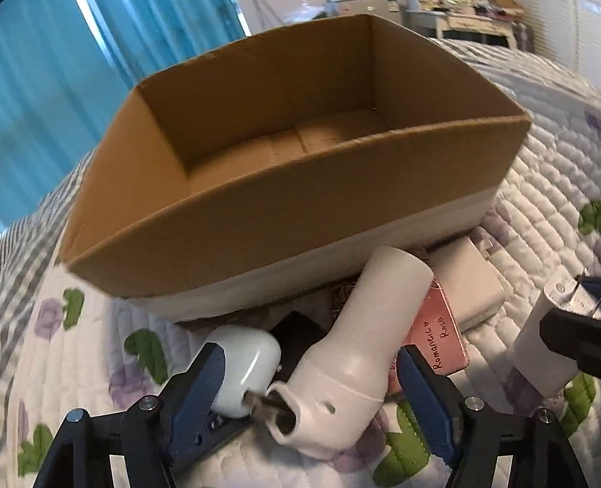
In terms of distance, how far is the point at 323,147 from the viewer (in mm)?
241

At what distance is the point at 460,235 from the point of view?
0.486ft

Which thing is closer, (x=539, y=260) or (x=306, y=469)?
(x=306, y=469)

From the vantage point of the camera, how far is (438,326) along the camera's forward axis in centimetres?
11.6

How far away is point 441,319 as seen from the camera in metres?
0.117

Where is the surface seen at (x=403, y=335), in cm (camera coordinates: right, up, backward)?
(4.5, -3.9, -11.0)

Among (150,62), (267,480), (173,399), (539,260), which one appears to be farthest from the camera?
(150,62)

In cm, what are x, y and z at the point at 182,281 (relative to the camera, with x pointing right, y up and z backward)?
(-5.1, -1.5, -11.2)

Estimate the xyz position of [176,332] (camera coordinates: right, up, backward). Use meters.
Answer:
(-0.089, -0.061, -0.175)

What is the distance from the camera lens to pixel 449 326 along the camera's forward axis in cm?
11.4

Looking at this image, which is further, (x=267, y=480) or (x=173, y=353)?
(x=173, y=353)

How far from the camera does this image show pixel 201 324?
0.171 meters

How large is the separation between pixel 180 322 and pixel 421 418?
153 mm

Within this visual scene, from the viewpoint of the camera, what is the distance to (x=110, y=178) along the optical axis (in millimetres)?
136

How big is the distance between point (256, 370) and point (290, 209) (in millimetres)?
72

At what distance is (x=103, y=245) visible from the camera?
0.269 ft

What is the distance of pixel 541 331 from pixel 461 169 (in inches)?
2.92

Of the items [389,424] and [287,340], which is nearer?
[389,424]

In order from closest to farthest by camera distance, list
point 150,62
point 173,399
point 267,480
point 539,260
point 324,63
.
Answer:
1. point 173,399
2. point 267,480
3. point 539,260
4. point 324,63
5. point 150,62

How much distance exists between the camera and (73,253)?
93 millimetres

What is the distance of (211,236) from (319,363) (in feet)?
0.210

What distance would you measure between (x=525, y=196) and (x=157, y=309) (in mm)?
253
